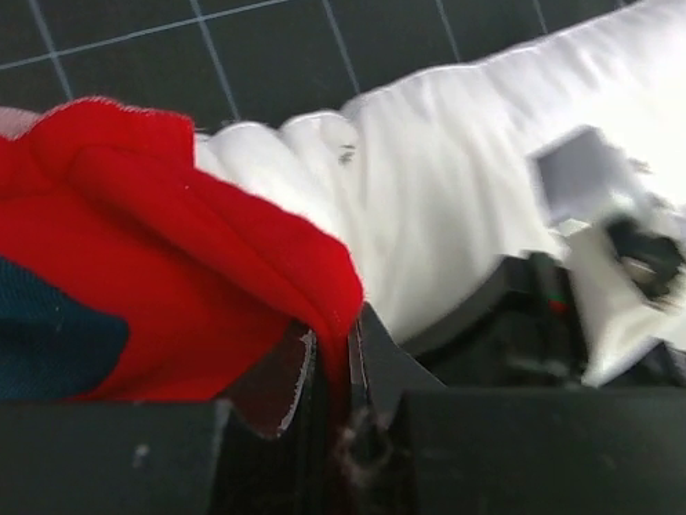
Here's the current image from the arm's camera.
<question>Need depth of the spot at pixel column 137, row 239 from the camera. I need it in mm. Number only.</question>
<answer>157</answer>
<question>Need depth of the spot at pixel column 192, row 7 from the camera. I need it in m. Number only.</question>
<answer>0.414</answer>
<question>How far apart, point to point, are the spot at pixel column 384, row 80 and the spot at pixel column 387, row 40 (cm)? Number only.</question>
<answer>3.6</answer>
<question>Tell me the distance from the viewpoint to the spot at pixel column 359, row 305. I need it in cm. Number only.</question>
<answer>12.9</answer>
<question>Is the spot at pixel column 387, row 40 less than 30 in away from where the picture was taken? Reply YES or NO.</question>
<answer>YES</answer>
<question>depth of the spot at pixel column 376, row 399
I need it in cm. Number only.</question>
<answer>8.0</answer>
